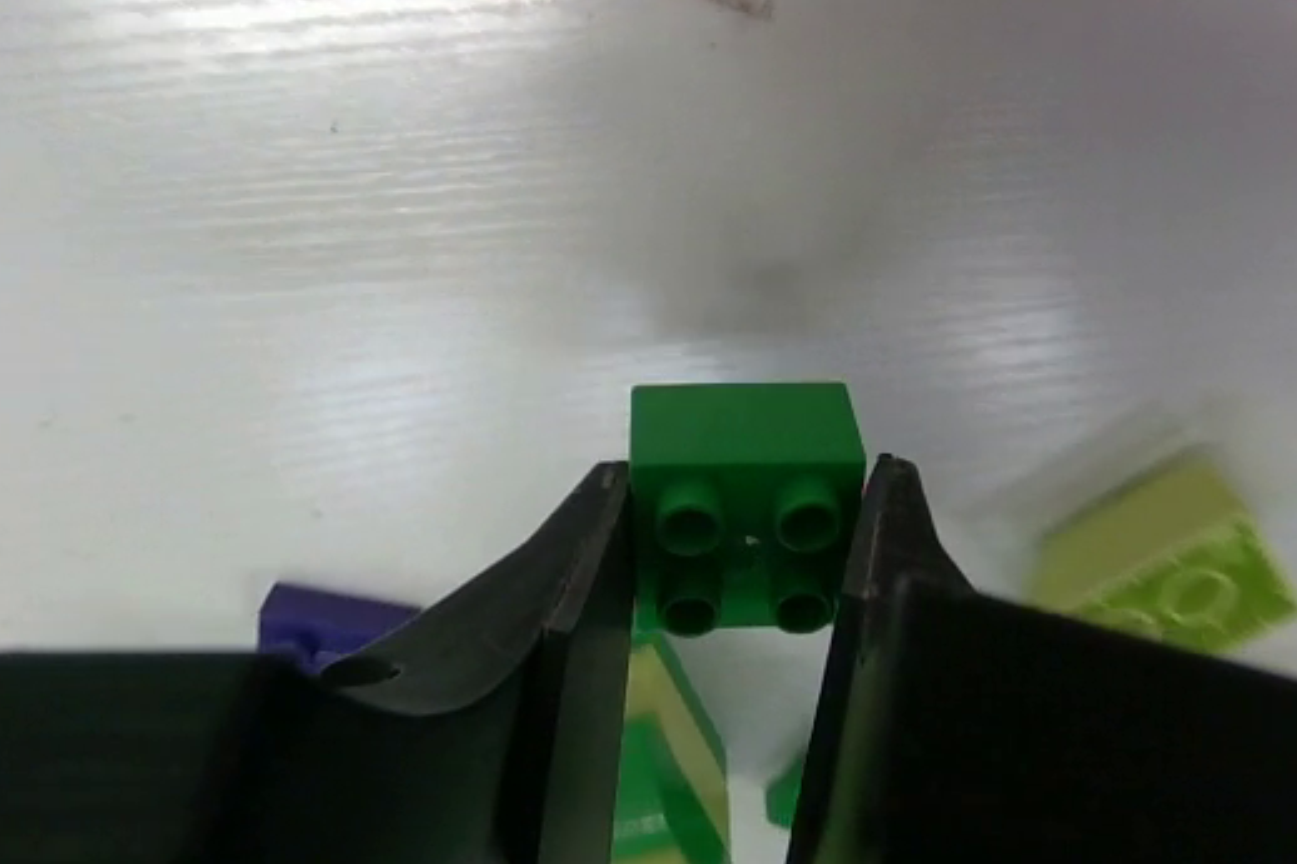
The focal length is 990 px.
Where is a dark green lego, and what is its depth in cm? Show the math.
Position in the image: (747, 472)
Opposite edges: (747, 387), (751, 625)
Apparent size = sqrt((751 - 747)^2 + (625 - 387)^2) = 238 px
True size ≈ 3.5 cm
Depth = focal length * true size / apparent size = 990 * 3.5 / 238 = 14.6 cm
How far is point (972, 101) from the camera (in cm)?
16.4
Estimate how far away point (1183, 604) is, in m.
0.19
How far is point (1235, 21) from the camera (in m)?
0.16
